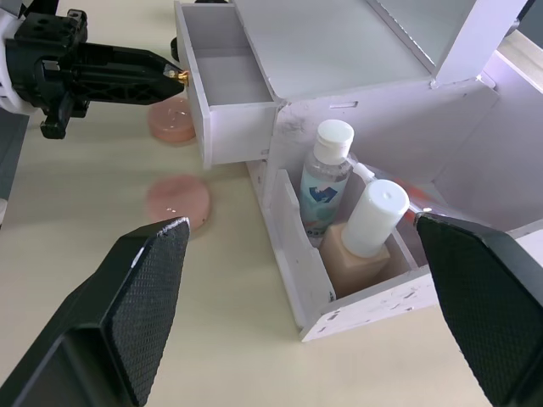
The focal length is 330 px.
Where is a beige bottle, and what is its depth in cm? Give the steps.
Position in the image: (355, 254)
Edges: (344, 223), (388, 257)
Size in the image = sqrt((388 - 344)^2 + (257 - 223)^2) = 56 px
Actual size ≈ 3.2 cm
Distance = focal length * actual size / size in the image = 330 * 3.2 / 56 = 18.9 cm
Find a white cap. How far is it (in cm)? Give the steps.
Position in the image: (383, 203)
Edges: (355, 206), (392, 230)
Size in the image = sqrt((392 - 355)^2 + (230 - 206)^2) = 44 px
Actual size ≈ 2.4 cm
Distance = focal length * actual size / size in the image = 330 * 2.4 / 44 = 18.0 cm
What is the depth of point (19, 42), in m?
0.20
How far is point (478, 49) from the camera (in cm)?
21.1
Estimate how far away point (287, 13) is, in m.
0.27
